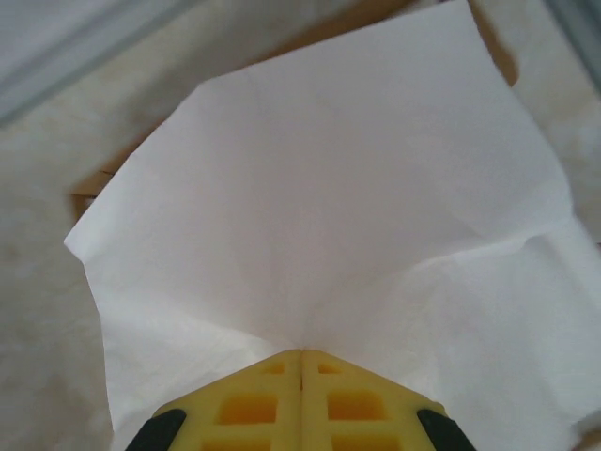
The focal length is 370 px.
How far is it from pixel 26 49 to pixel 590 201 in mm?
373

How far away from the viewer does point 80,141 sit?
0.248m

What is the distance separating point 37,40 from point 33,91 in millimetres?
35

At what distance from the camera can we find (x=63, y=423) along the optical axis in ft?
0.809

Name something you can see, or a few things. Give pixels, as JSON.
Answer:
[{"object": "white napkin", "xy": [329, 207]}]

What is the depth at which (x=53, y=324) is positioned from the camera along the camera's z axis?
0.816 feet

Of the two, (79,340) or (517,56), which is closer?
(517,56)

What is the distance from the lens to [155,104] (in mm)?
239

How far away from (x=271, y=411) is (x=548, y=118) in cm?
21.9

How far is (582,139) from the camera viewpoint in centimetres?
20.2

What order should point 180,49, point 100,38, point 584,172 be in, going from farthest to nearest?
point 100,38 > point 180,49 > point 584,172

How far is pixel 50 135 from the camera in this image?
25.2 centimetres

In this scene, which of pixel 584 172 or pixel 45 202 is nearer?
pixel 584 172

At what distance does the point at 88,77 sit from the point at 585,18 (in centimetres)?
31.3

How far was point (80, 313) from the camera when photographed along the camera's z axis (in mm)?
246

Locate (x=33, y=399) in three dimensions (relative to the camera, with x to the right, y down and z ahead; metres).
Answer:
(-0.183, 0.117, 0.251)

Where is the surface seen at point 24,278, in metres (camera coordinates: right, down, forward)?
(-0.191, 0.034, 0.253)

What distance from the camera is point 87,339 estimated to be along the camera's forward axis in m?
0.245
